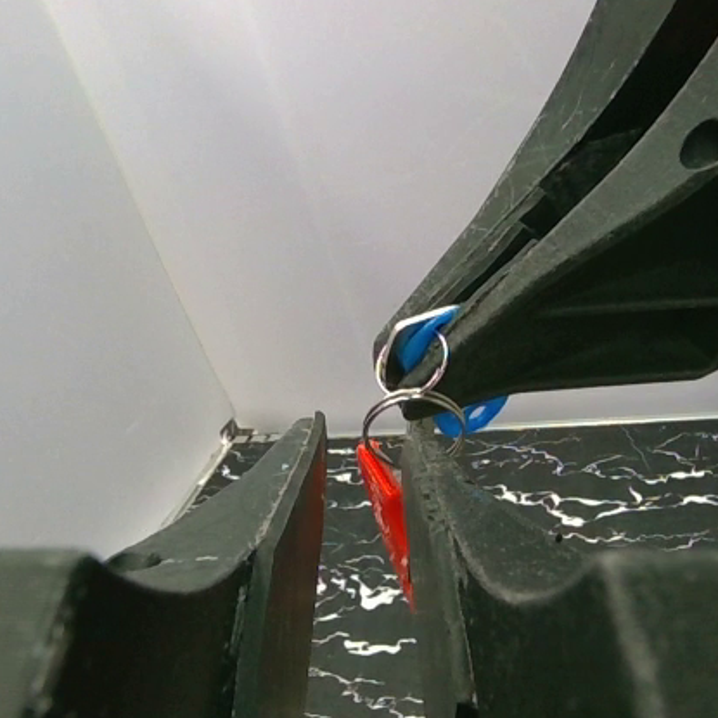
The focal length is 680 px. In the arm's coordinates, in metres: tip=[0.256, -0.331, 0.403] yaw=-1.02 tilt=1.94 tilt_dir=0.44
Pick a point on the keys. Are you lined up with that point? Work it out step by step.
Keys: pixel (412, 346)
Going straight down, the gripper lands: below the image
Gap right in the image ≈ 0.016 m
Gap up in the image ≈ 0.010 m
Image right, in the arm's axes = (cos(yaw), sin(yaw)) = (cos(-1.02), sin(-1.02)) = (0.523, -0.852)
Image up, in the arm's axes = (-sin(yaw), cos(yaw)) = (0.852, 0.523)
Move = gap right × image right + gap up × image up = 0.016 × (0.523, -0.852) + 0.010 × (0.852, 0.523) = (0.017, -0.008) m
Goal = tip + move = (0.256, -0.331) + (0.017, -0.008) = (0.273, -0.339) m
Length of the move = √(0.017² + (-0.008)²) = 0.019 m
Lined up (within 0.02 m)? 0.019 < 0.02, so yes
